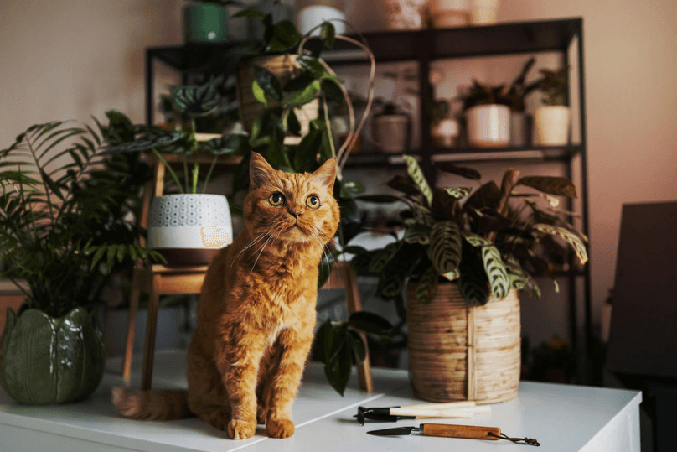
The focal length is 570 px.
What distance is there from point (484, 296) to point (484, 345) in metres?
0.10

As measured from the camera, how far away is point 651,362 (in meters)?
1.19

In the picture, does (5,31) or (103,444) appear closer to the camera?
(103,444)

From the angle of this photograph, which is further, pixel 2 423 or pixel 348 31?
pixel 348 31

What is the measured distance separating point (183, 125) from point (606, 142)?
1.73 metres

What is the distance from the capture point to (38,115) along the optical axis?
2.84 m

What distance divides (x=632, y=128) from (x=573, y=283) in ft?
2.12

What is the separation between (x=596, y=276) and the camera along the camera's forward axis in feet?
7.37

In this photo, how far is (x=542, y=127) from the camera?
218 cm

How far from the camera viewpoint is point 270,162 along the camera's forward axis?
3.90ft

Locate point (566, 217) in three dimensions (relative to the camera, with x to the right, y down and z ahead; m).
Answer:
(0.91, -0.03, 2.27)

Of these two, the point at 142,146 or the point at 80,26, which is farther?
the point at 80,26

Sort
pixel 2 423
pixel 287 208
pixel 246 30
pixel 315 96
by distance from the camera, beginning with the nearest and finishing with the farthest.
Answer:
pixel 287 208 < pixel 2 423 < pixel 315 96 < pixel 246 30

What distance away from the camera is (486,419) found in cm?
98

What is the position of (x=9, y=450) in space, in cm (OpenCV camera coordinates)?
(-61, 42, 106)

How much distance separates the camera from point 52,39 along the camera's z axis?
286cm

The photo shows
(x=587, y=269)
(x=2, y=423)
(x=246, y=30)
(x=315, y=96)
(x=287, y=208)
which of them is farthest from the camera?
(x=246, y=30)

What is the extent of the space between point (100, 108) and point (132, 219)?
1.94 feet

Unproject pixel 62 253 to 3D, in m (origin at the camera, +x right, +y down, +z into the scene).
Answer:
(-0.61, 0.06, 1.26)

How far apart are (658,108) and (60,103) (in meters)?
2.69

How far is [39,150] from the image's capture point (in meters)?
2.71

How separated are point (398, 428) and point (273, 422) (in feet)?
0.64

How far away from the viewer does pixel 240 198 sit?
2049 millimetres
